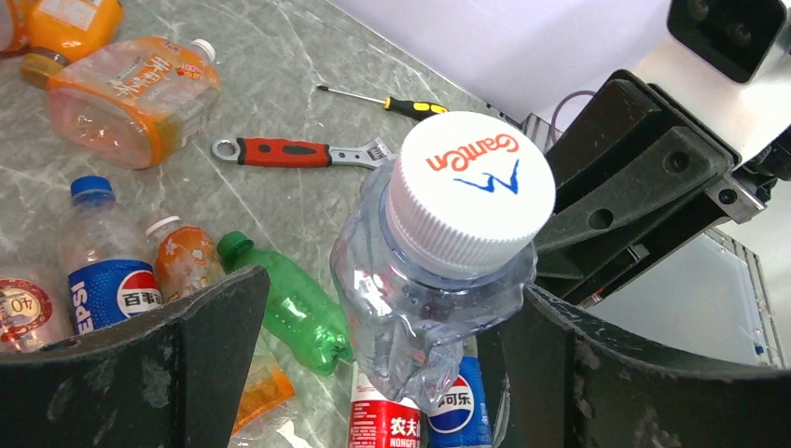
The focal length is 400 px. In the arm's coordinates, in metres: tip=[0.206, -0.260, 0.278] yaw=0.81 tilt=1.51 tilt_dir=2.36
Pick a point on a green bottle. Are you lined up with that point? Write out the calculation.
Green bottle: pixel (303, 316)
Where the gripper would land if lowered straight down: (280, 400)
Gap right in the image ≈ 0.004 m
Gap up in the image ≈ 0.061 m
Image right, in the arm's axes = (cos(yaw), sin(yaw)) = (cos(0.81), sin(0.81)) = (0.689, 0.724)
Image up, in the arm's axes = (-sin(yaw), cos(yaw)) = (-0.724, 0.689)
Move = gap right × image right + gap up × image up = 0.004 × (0.689, 0.724) + 0.061 × (-0.724, 0.689) = (-0.041, 0.045) m
Target = tip + move = (0.206, -0.260) + (-0.041, 0.045) = (0.165, -0.215) m
Distance to move = √((-0.041)² + 0.045²) = 0.061 m
Lined up (within 0.02 m)? 0.061 ≥ 0.02, so no
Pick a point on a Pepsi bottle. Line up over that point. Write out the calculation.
Pepsi bottle: pixel (103, 247)
Where the gripper would land if lowered straight down: (280, 400)
Gap right in the image ≈ -0.158 m
Gap up in the image ≈ 0.090 m
Image right, in the arm's axes = (cos(yaw), sin(yaw)) = (cos(0.81), sin(0.81)) = (0.689, 0.724)
Image up, in the arm's axes = (-sin(yaw), cos(yaw)) = (-0.724, 0.689)
Move = gap right × image right + gap up × image up = -0.158 × (0.689, 0.724) + 0.090 × (-0.724, 0.689) = (-0.174, -0.052) m
Target = tip + move = (0.206, -0.260) + (-0.174, -0.052) = (0.032, -0.312) m
Distance to move = √((-0.174)² + (-0.052)²) = 0.182 m
Already lined up (within 0.02 m)? 0.182 ≥ 0.02, so no
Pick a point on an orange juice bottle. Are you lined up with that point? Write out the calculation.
Orange juice bottle: pixel (132, 97)
Where the gripper would land if lowered straight down: (280, 400)
Gap right in the image ≈ -0.194 m
Gap up in the image ≈ 0.254 m
Image right, in the arm's axes = (cos(yaw), sin(yaw)) = (cos(0.81), sin(0.81)) = (0.689, 0.724)
Image up, in the arm's axes = (-sin(yaw), cos(yaw)) = (-0.724, 0.689)
Move = gap right × image right + gap up × image up = -0.194 × (0.689, 0.724) + 0.254 × (-0.724, 0.689) = (-0.318, 0.035) m
Target = tip + move = (0.206, -0.260) + (-0.318, 0.035) = (-0.112, -0.225) m
Distance to move = √((-0.318)² + 0.035²) = 0.320 m
Lined up (within 0.02 m)? 0.320 ≥ 0.02, so no
